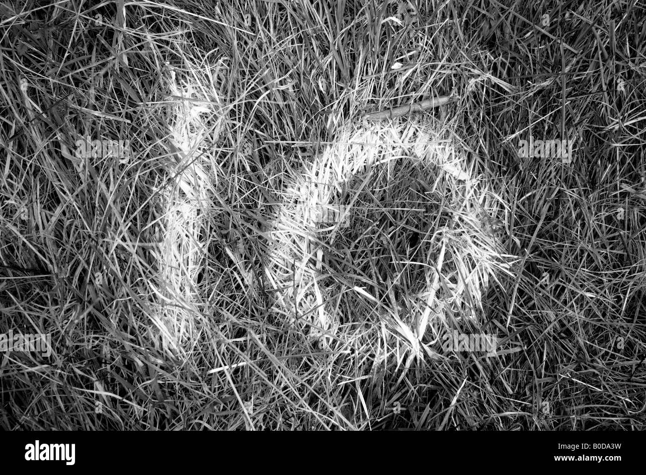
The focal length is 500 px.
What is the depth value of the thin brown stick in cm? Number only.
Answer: 49.1
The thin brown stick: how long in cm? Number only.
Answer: 9.0
